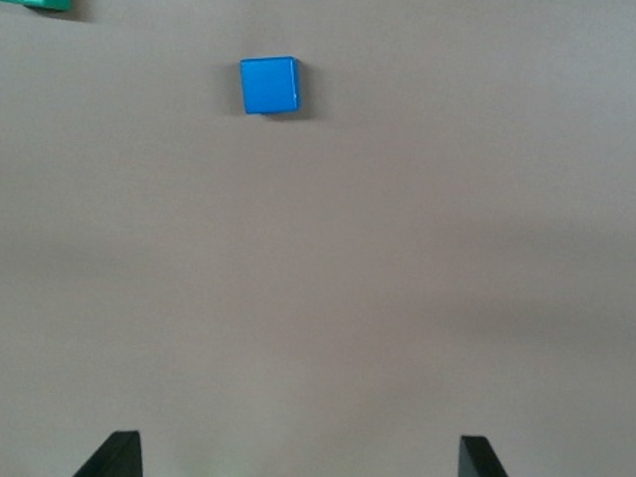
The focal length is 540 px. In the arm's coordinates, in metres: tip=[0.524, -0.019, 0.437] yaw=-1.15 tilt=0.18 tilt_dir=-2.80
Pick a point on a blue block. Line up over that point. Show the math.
Blue block: at (271, 91)
Spot straight below the gripper: (332, 188)
Error right in the image ≈ -0.055 m
Error up in the image ≈ 0.101 m
Image right, in the arm's axes = (cos(yaw), sin(yaw)) = (cos(-1.15), sin(-1.15)) = (0.408, -0.913)
Image up, in the arm's axes = (-sin(yaw), cos(yaw)) = (0.913, 0.408)
Move = error right × image right + error up × image up = -0.055 × (0.408, -0.913) + 0.101 × (0.913, 0.408) = (0.070, 0.091) m
Target = tip + move = (0.524, -0.019) + (0.070, 0.091) = (0.594, 0.072) m
Distance to move = √(0.070² + 0.091²) = 0.115 m
Lined up before the move (within 0.02 m)? 0.115 ≥ 0.02, so no
